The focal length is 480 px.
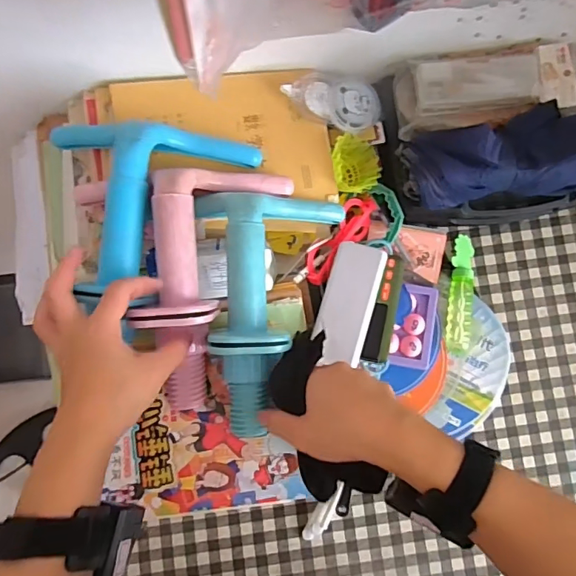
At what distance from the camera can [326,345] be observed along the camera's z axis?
1.577ft

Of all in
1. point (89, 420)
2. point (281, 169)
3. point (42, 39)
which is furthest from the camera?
point (42, 39)

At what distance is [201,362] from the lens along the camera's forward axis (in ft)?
1.441

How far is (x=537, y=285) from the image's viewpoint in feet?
1.834

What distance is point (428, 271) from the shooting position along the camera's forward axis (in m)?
0.551

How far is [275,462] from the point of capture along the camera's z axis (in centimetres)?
45.4

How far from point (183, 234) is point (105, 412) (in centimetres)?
16.3

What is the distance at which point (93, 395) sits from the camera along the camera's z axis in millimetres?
335

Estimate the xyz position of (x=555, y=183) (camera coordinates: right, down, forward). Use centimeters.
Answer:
(27.7, -10.7, 48.0)

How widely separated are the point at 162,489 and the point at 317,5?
1.333 feet

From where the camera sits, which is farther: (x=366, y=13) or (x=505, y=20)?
(x=505, y=20)

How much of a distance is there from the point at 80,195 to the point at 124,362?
0.752ft

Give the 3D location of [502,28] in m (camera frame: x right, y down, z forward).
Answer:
(0.222, -0.268, 0.487)

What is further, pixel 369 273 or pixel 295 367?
pixel 369 273

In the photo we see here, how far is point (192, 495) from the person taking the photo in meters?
0.448

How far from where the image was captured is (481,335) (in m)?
0.548

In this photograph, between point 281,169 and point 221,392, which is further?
point 281,169

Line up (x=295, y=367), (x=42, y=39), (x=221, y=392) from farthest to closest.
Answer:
(x=42, y=39), (x=221, y=392), (x=295, y=367)

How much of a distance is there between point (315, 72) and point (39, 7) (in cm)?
106.3

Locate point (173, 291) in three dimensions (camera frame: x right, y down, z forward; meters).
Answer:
(-0.097, 0.003, 0.425)

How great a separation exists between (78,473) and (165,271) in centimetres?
17.3

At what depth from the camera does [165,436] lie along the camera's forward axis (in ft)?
1.497

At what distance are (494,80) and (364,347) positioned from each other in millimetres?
313
